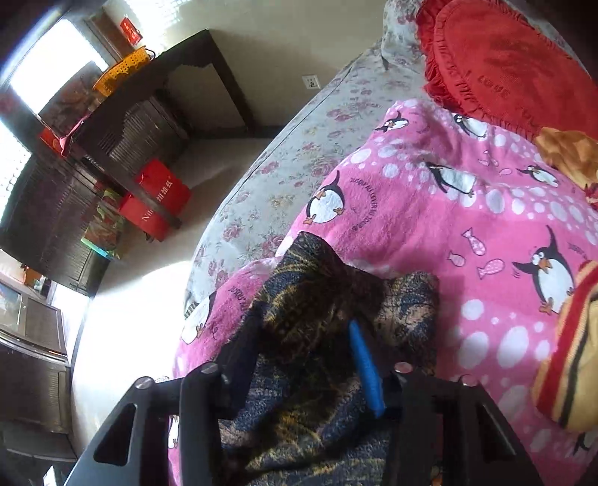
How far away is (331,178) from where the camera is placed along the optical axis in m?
0.20

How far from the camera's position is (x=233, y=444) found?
0.282 feet

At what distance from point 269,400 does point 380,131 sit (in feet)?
0.87

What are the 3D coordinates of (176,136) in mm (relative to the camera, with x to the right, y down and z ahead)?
(-1043, -1077, 1503)

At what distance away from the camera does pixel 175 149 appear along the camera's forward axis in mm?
1556

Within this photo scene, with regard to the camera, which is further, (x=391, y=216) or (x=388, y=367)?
(x=391, y=216)

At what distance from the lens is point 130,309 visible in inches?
39.27

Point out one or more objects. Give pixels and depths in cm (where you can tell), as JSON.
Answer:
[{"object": "red heart cushion", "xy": [505, 63]}, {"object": "garment", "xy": [318, 299], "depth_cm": 11.4}, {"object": "yellow-red cloth", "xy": [572, 355]}, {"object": "dark table", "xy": [157, 78]}, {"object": "floral-sheeted bed", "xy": [299, 149], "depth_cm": 27.1}]

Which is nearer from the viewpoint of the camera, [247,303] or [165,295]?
[247,303]

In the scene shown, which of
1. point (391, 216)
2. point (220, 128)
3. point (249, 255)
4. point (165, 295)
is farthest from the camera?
point (220, 128)

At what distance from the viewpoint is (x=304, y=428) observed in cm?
8.7

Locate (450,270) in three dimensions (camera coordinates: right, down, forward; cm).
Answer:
(9.7, 0.4, 12.7)

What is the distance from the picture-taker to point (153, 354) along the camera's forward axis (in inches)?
32.94

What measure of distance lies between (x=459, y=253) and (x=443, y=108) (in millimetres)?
231

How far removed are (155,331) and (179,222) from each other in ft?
1.85

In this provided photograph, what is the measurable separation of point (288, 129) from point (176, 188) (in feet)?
3.34

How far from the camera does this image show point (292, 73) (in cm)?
81.2

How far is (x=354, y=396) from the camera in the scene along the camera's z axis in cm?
8.9
